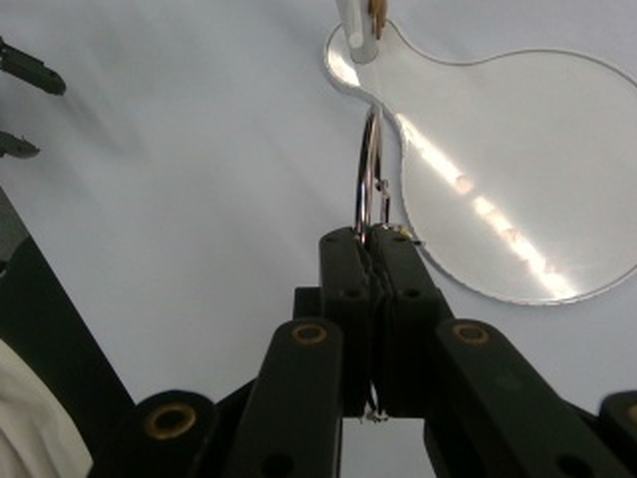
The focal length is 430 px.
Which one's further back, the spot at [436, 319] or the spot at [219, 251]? Of the spot at [436, 319] and the spot at [219, 251], the one farther from the camera is the spot at [219, 251].
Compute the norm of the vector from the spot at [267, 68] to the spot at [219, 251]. The spot at [267, 68] and the spot at [219, 251] are 147 millimetres apart.
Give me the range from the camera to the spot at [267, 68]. The camera is separated from the spot at [267, 68] by 338 millimetres.
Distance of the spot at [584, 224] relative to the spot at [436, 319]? The spot at [436, 319] and the spot at [584, 224] sit about 244 millimetres from each other.
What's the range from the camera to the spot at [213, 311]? The spot at [213, 311] has a depth from the camera of 331 millimetres.
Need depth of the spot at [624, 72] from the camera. From the lens, the spot at [624, 72] is about 275 millimetres away.
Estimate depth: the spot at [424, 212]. The photo places the spot at [424, 212] at a depth of 292 millimetres.
